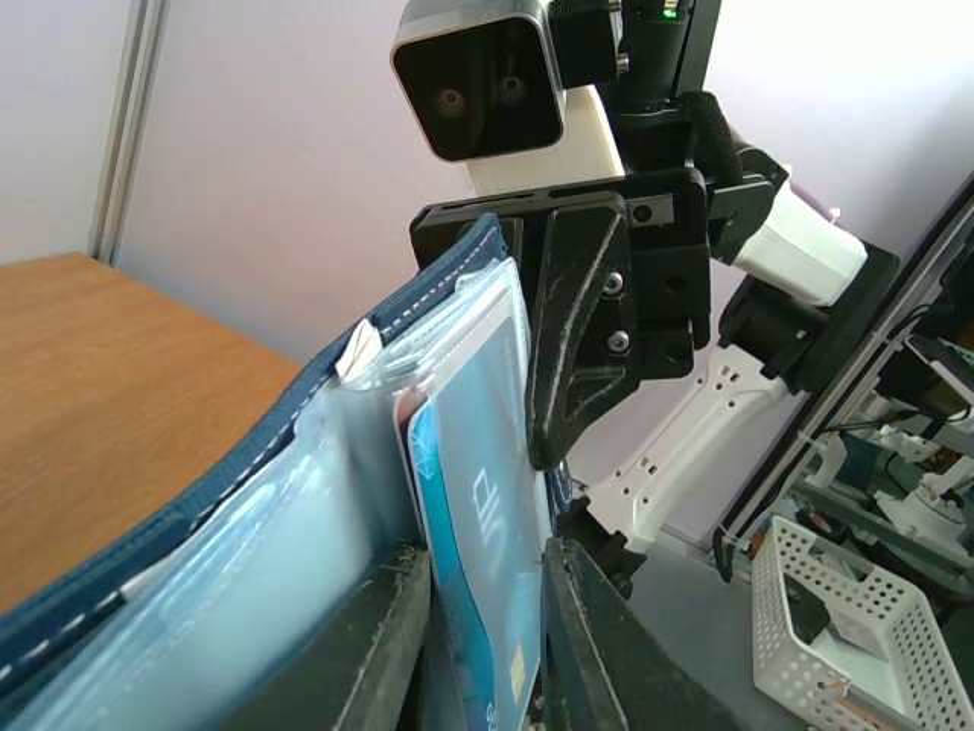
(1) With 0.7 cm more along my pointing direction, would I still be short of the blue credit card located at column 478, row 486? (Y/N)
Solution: Y
